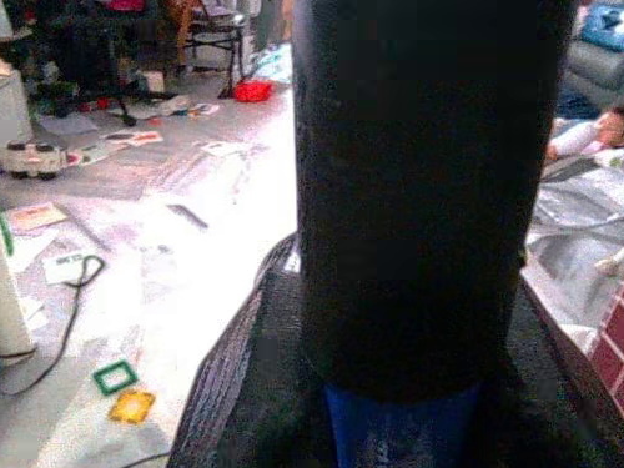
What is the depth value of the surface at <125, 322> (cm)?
about 122.0 centimetres
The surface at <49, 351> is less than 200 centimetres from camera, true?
yes
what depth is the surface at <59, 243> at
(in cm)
about 146.7 centimetres
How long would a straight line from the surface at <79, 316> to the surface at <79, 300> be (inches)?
about 2.4 inches
